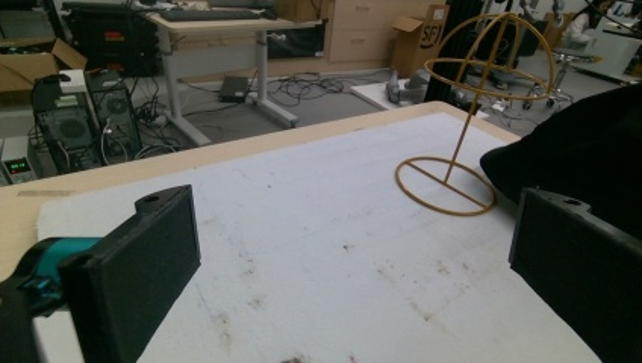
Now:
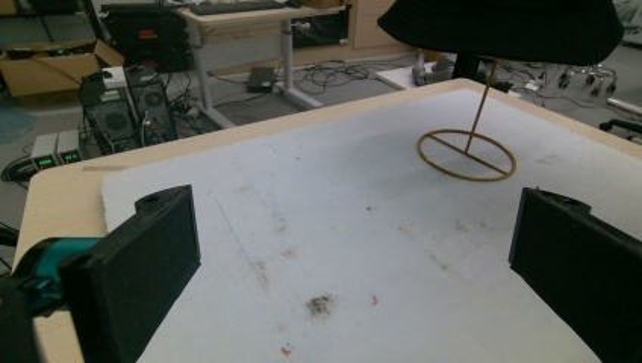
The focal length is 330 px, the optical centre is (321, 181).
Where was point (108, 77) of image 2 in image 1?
[65, 81]
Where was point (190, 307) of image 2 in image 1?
out of view
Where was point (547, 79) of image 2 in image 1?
[512, 101]
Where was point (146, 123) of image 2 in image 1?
[107, 131]
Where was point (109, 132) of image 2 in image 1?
[64, 140]
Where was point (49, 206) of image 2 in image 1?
out of view
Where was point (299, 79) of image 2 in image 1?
[273, 90]
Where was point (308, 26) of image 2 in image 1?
[283, 38]
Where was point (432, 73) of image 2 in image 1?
[405, 90]
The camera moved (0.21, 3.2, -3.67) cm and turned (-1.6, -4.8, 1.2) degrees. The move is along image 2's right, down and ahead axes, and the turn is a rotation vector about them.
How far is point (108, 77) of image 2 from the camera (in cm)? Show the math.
Match in image 1: (65, 81)
Lens distortion: small
Corrected for the turn = (65, 81) rotated by (1.6, 4.8, -1.2) degrees = (103, 82)
Disparity in x = 103 − 108 = -5 px, too small to triangulate
Depth ≈ 151.2 cm
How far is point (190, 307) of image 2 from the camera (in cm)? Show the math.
Match in image 1: out of view, so can't triangulate
Depth ≈ 31.7 cm
